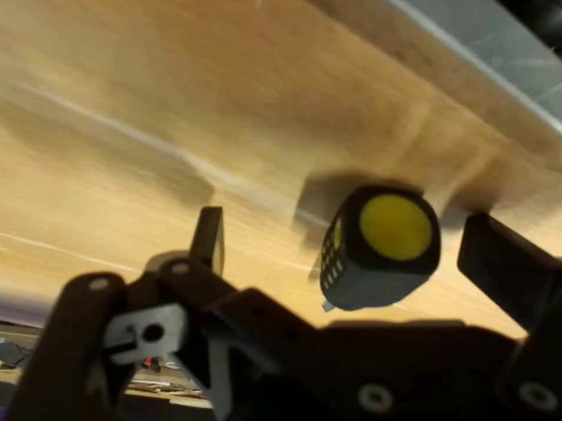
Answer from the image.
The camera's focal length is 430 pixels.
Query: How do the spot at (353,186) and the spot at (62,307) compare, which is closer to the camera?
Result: The spot at (62,307).
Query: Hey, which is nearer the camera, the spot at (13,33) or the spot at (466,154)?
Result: The spot at (13,33).
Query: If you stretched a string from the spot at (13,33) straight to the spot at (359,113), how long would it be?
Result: 91 mm.
